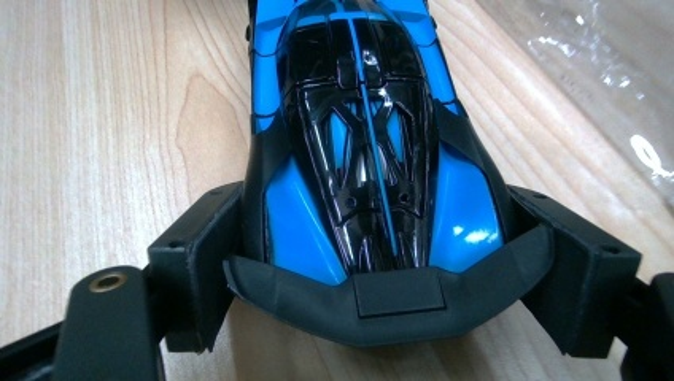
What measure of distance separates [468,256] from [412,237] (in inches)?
0.47

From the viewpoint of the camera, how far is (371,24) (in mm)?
90

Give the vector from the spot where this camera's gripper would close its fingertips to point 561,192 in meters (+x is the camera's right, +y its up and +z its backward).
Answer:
(0.070, 0.008, -0.008)

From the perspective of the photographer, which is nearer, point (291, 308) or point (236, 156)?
point (291, 308)

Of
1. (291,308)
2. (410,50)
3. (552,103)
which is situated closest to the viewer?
(291,308)

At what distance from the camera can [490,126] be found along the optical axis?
13.3cm

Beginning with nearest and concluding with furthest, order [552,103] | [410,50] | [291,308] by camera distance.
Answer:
[291,308] → [410,50] → [552,103]

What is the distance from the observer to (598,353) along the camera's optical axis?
6.7 cm

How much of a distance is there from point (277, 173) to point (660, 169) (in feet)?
0.466

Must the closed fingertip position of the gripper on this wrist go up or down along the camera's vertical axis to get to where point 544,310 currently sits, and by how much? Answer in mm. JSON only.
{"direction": "down", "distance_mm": 18}

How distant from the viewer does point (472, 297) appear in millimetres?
61

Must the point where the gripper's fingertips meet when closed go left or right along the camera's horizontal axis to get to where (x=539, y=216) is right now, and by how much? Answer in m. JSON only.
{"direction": "right", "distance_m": 0.036}

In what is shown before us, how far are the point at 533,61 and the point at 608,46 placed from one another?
0.133ft

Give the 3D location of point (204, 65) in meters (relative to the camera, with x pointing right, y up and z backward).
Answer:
(-0.053, 0.051, -0.139)

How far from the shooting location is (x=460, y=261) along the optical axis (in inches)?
2.78

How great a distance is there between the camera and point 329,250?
72 millimetres

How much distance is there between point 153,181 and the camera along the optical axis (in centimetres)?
11.3

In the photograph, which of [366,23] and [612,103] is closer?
[366,23]

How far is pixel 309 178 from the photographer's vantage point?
78mm

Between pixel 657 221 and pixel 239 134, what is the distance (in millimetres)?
148

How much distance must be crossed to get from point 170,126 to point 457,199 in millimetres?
102

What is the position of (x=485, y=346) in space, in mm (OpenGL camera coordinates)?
(42, -43, -95)

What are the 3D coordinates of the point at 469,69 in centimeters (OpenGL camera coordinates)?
(5.7, 5.2, -14.7)

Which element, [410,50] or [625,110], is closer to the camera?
[410,50]

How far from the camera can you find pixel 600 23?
16.7 centimetres

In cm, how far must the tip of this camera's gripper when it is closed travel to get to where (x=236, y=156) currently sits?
4.9
